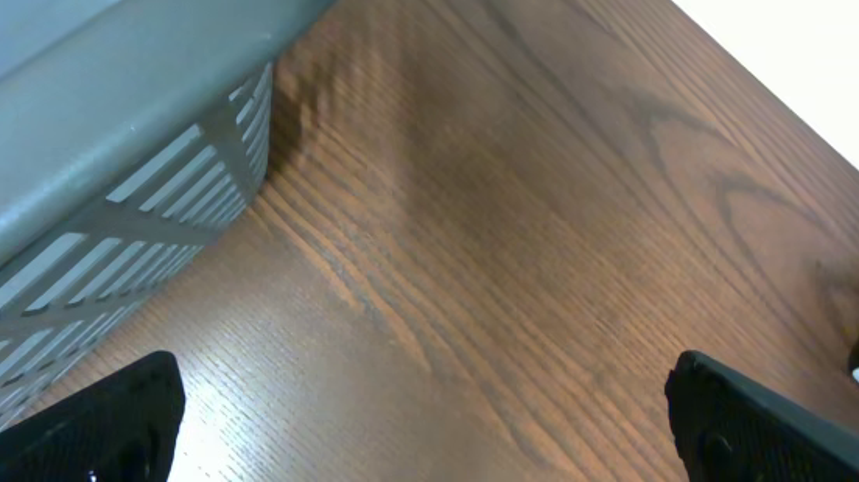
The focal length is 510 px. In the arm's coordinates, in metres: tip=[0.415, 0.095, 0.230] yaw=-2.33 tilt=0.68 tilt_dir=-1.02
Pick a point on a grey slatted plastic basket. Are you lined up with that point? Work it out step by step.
Grey slatted plastic basket: pixel (97, 69)
Going straight down, the gripper lands at: (341, 325)
Gap right in the picture ≈ -0.056 m
Gap up in the picture ≈ 0.052 m
Picture right, in the arm's axes = (cos(yaw), sin(yaw)) = (cos(-2.33), sin(-2.33)) = (-0.688, -0.725)
Picture up, in the arm's axes = (-sin(yaw), cos(yaw)) = (0.725, -0.688)
Move = gap right · picture right + gap up · picture up = -0.056 · (-0.688, -0.725) + 0.052 · (0.725, -0.688) = (0.076, 0.005) m
Goal = tip + move = (0.415, 0.095) + (0.076, 0.005) = (0.491, 0.100) m
Length of the move = √(0.076² + 0.005²) = 0.076 m
Lined up (within 0.02 m)? 0.076 ≥ 0.02, so no
